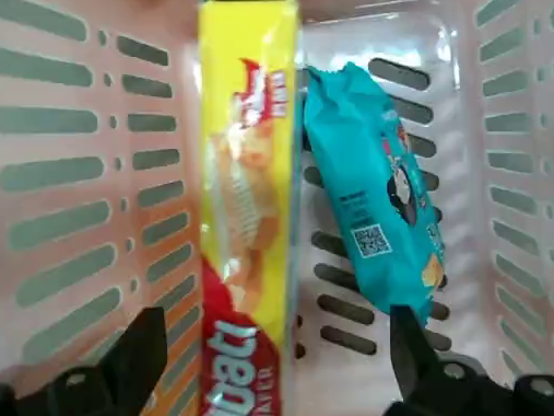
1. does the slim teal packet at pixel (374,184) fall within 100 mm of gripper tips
yes
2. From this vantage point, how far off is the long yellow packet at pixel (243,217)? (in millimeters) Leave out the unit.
141
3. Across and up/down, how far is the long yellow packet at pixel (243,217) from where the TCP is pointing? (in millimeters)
12 left / 38 up
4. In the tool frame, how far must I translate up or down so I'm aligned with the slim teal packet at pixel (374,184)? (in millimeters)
42 up
